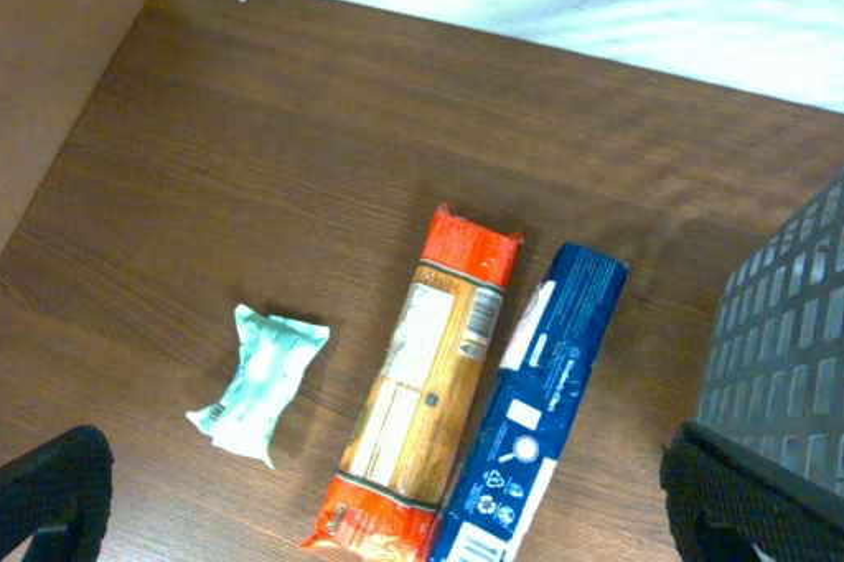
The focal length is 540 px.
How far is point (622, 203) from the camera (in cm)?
49.4
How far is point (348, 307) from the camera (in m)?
0.486
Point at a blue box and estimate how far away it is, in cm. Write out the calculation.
Location: (551, 350)
Opposite edges: (492, 398), (570, 429)
Span in pixels = √((570 - 492)² + (429 - 398)²) = 84 px
Physical span ≈ 5.9 cm
Distance from the camera = focal length × physical span / span in pixels = 540 × 5.9 / 84 = 37.9 cm
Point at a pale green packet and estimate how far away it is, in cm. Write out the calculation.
Location: (281, 341)
Opposite edges: (226, 449), (282, 317)
Span in pixels = √((282 - 226)² + (449 - 317)²) = 143 px
Physical span ≈ 11.5 cm
Distance from the camera = focal length × physical span / span in pixels = 540 × 11.5 / 143 = 43.4 cm
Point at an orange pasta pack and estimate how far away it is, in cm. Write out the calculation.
Location: (391, 480)
Opposite edges: (378, 378), (467, 413)
Span in pixels = √((467 - 378)² + (413 - 378)²) = 96 px
Physical span ≈ 7.6 cm
Distance from the camera = focal length × physical span / span in pixels = 540 × 7.6 / 96 = 42.8 cm
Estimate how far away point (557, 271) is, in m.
0.408
